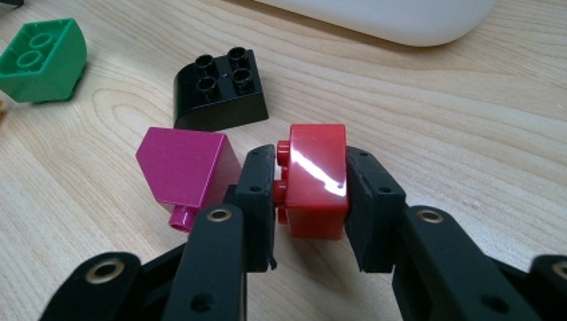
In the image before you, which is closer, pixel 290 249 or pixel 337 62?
pixel 290 249

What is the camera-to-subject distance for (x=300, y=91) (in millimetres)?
153

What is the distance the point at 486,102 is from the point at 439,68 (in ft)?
0.094

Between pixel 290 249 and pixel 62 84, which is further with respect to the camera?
pixel 62 84

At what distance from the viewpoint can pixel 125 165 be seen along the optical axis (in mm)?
141

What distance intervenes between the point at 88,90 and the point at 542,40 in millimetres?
255

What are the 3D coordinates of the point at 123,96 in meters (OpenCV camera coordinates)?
(-0.092, -0.036, 0.167)

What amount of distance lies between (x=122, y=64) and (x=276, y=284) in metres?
0.164

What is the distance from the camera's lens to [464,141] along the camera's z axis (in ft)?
0.416

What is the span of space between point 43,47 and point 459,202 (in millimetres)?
226

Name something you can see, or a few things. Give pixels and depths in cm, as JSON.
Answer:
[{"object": "red brick", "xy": [317, 194], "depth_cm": 8.2}, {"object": "black brick", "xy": [221, 87], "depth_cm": 13.4}, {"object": "magenta brick", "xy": [187, 166], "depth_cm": 9.8}]

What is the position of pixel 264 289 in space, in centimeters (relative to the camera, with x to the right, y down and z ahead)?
(-0.7, 4.7, 10.5)

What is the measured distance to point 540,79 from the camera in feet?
0.458

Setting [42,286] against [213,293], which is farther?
[42,286]

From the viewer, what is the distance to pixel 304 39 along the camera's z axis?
0.175 meters

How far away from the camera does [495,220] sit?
4.26 inches

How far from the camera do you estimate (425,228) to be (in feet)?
0.212

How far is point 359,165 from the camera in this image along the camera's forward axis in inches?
3.32
